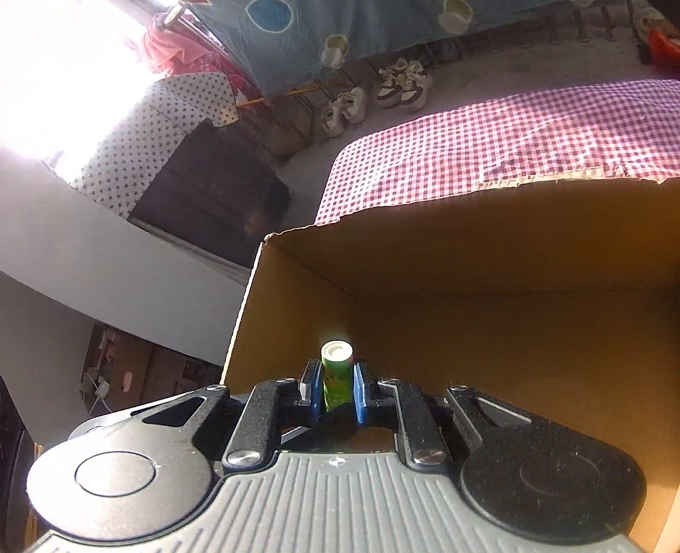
[INFO] more remote of the spot at (154,229) and the spot at (451,314): the spot at (154,229)
[INFO] closer: the spot at (418,300) or the spot at (191,255): the spot at (418,300)
[INFO] the spot at (119,273) vs the spot at (449,100) nearer: the spot at (119,273)
[INFO] measured depth of the spot at (528,108): 24.9 cm
